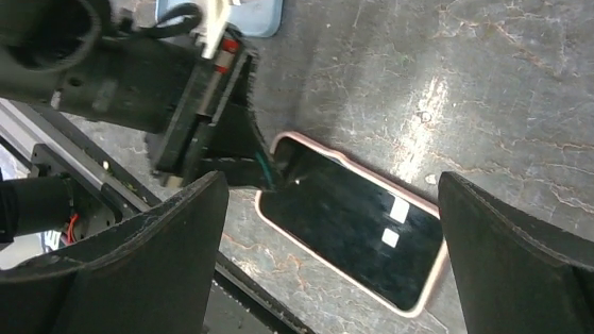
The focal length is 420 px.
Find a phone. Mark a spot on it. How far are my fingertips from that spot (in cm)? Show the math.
Where the fingertips would meet: at (332, 181), depth ~ 14.9 cm
Phone: at (369, 229), depth ~ 28.8 cm
Forward = object depth - fingertip depth = 28.8 - 14.9 = 13.9 cm
Right of the fingertips ~ 2.4 cm
Down from the fingertips ~ 5.2 cm
Distance = sqrt(forward**2 + right**2 + down**2) = sqrt(13.9**2 + 2.4**2 + 5.2**2) = 15.0 cm
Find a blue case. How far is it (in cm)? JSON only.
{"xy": [256, 18], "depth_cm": 35.0}
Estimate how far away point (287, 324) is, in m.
0.332
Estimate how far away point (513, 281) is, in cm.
8.6
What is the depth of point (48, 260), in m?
0.075
